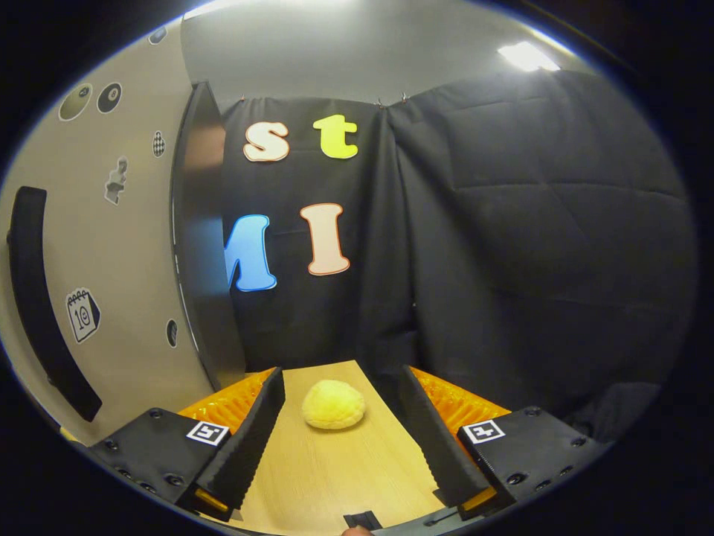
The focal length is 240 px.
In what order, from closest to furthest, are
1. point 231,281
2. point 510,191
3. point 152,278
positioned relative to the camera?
point 152,278 → point 510,191 → point 231,281

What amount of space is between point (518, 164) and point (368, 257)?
68.3 cm

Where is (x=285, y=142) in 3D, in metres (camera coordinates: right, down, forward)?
(-0.278, -0.582, 0.803)

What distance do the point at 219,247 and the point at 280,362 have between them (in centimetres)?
59.5

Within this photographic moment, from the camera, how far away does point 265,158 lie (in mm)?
772

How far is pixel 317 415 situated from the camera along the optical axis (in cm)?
44.3

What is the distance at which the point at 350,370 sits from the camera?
740 mm

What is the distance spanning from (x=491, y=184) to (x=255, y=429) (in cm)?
82.1

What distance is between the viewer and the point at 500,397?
604mm

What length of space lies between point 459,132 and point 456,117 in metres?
0.084

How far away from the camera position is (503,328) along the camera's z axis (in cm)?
63.1

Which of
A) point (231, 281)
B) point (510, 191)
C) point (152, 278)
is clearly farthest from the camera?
point (231, 281)

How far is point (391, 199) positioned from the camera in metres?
0.926

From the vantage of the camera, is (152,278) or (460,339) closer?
(152,278)

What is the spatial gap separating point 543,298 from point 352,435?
66.3 cm

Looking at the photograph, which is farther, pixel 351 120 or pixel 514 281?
pixel 351 120

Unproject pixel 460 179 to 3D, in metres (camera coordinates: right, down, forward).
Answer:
(0.359, -0.342, 0.704)

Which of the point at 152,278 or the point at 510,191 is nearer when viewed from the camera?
the point at 152,278

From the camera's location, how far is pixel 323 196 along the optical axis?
868 millimetres

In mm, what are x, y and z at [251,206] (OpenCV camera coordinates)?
(-373, -252, 758)

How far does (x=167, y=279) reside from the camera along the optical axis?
26.4cm

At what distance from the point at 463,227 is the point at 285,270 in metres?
0.648

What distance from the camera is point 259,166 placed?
76.4 cm
